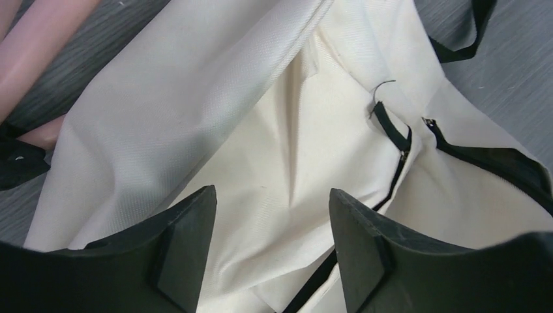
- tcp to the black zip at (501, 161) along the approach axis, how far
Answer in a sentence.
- Projected onto the approach axis, the distance from the fingertips to the black zip at (501, 161) comes to 3 inches.
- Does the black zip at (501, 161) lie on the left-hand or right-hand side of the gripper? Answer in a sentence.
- In the photo, the black zip at (501, 161) is found to the right of the gripper.
